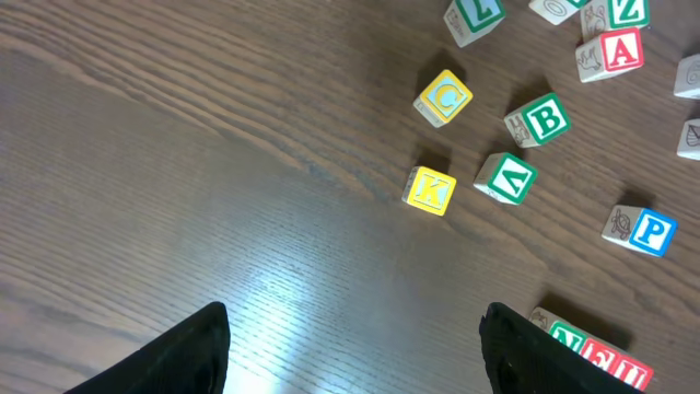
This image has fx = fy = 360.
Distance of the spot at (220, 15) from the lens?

It's 287 millimeters away.

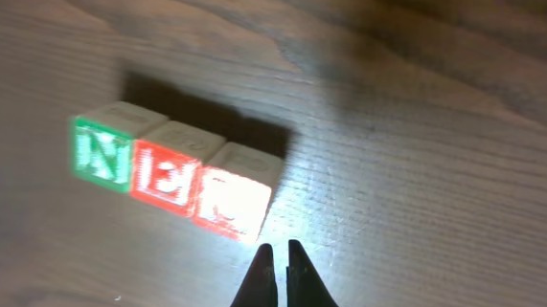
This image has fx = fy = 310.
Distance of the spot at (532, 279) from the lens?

It's 145 millimeters away.

